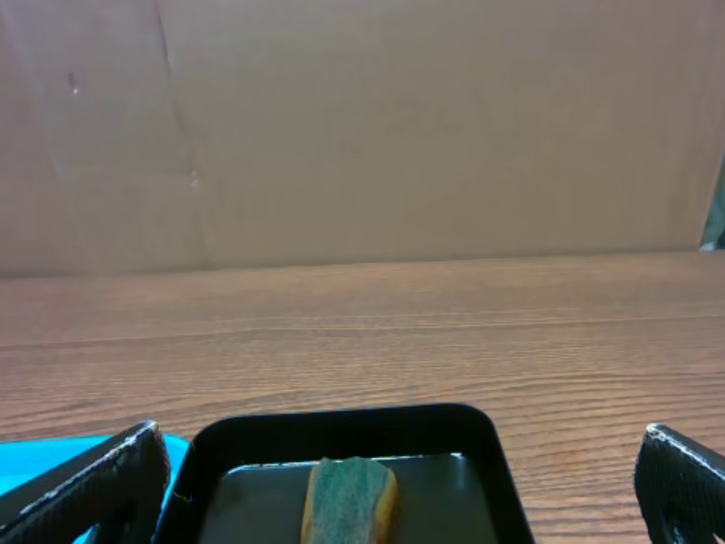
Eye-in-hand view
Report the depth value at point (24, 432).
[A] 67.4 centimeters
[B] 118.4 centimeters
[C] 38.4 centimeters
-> C
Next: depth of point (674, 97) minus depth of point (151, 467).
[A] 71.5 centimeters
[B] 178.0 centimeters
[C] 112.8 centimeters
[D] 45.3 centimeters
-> D
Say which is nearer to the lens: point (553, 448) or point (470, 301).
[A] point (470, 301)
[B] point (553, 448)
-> B
